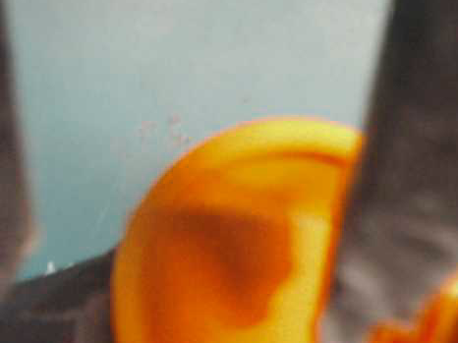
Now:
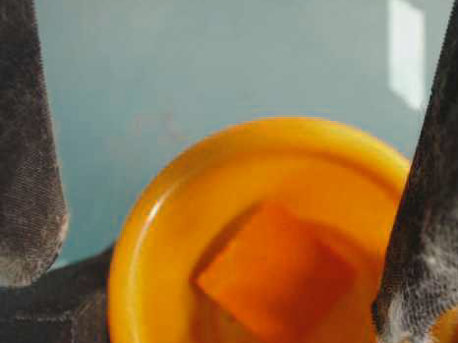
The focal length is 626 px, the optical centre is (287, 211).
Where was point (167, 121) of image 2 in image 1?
[172, 124]
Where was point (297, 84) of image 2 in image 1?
[300, 87]
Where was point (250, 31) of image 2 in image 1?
[253, 35]
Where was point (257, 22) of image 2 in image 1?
[260, 26]
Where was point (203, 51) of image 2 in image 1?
[208, 55]
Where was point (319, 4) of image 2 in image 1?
[322, 8]
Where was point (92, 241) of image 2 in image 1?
[98, 242]
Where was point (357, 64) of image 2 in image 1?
[359, 68]
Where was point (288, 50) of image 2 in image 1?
[291, 54]
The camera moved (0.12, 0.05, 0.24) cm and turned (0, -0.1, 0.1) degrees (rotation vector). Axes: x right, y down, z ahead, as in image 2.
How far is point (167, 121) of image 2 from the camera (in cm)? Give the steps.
Same point in image 1: (172, 124)
Lens distortion: small
Corrected for the turn = (172, 124) rotated by (0, 0.1, -0.1) degrees = (173, 124)
Disparity in x = 173 - 167 = 6 px, too small to triangulate
Depth by eye ≈ 20.6 cm
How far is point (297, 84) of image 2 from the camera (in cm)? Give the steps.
Same point in image 1: (300, 87)
Lens distortion: small
Corrected for the turn = (300, 87) rotated by (0, 0.1, -0.1) degrees = (301, 87)
Disparity in x = 301 - 297 = 4 px, too small to triangulate
Depth by eye ≈ 21.4 cm
